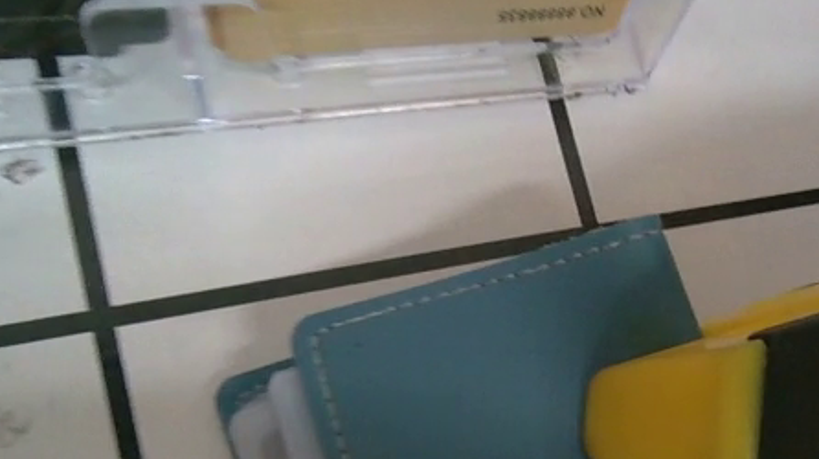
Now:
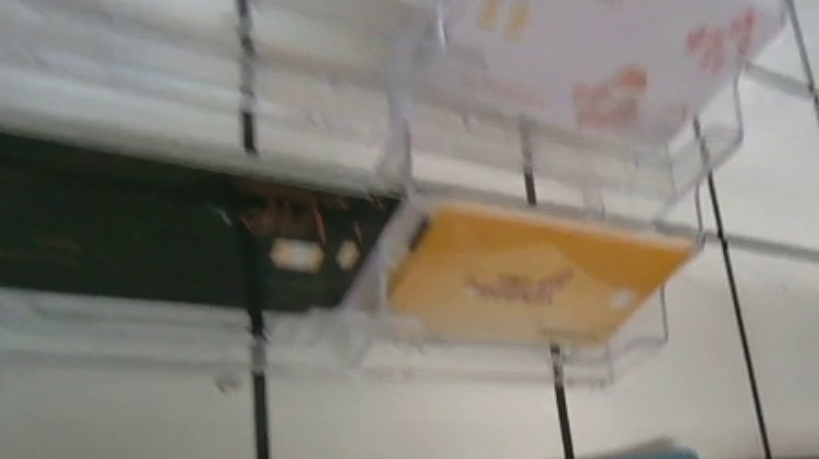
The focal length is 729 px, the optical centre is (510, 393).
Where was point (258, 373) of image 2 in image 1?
[64, 144]
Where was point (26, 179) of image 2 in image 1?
out of view
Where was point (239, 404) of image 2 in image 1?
[42, 195]
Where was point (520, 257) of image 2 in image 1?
out of view
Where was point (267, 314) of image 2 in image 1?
[63, 58]
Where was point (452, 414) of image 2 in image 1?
[383, 163]
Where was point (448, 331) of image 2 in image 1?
[351, 35]
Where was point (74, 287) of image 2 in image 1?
out of view
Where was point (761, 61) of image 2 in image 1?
out of view
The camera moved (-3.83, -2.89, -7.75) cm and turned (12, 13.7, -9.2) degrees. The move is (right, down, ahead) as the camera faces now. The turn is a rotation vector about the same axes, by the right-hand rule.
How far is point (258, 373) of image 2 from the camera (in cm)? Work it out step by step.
In image 1: (64, 144)
Lens distortion: small
Corrected for the turn = (64, 144) rotated by (-12, -13.7, 9.2) degrees = (-136, 185)
Parallax in x = -136 - 258 = -394 px
Pixels from centre = -136 - 510 = -646 px
Depth = (focal length · move right - pixels from centre · move ahead) / parallax = (729 · (-3.83) - (-646) · (-7.75)) / (-394) = (-2792.07 - 5006.5) / (-394) = -7798.57 / (-394) = 19.8 cm
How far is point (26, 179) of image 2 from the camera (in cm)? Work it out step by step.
In image 1: out of view, so can't triangulate
Estimated depth ≈ 13.9 cm
